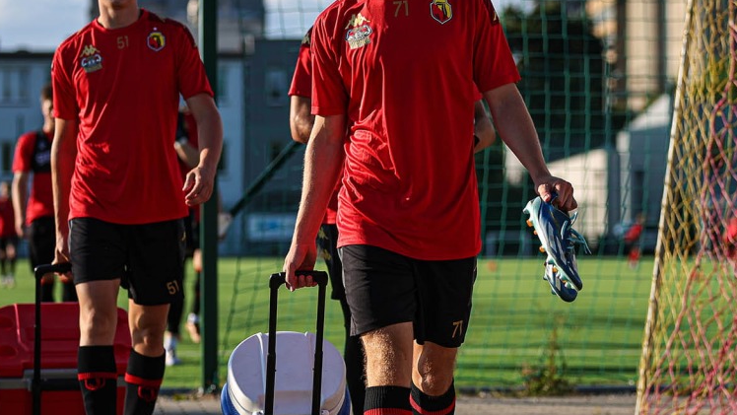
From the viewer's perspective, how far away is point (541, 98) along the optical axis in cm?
1210

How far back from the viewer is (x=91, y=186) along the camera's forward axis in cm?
536

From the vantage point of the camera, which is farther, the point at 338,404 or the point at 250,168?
the point at 250,168

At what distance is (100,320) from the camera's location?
5.38m

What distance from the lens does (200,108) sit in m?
5.52

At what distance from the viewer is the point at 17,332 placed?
5851 millimetres

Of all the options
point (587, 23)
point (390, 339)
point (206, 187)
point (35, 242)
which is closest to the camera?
point (390, 339)

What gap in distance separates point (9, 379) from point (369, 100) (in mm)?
2578

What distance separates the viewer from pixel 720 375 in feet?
23.1

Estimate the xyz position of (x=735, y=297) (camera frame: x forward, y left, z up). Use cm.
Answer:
(692, -194, -47)

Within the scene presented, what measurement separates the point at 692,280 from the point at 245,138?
13.5 ft

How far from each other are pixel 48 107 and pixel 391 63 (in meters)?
5.01

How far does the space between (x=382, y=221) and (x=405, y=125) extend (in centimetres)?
29

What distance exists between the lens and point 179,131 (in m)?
9.22

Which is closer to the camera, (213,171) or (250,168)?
(213,171)

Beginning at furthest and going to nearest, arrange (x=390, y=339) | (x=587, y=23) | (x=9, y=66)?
(x=9, y=66), (x=587, y=23), (x=390, y=339)

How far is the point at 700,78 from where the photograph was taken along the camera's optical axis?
6849mm

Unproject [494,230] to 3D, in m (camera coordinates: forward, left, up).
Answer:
(11.98, -1.14, -0.21)

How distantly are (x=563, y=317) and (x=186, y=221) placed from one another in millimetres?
7252

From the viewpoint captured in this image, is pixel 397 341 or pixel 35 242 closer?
pixel 397 341

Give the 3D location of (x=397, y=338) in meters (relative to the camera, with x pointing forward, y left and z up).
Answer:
(3.86, -0.08, -0.38)

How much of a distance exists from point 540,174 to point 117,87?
85.5 inches

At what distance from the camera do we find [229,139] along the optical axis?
62252mm
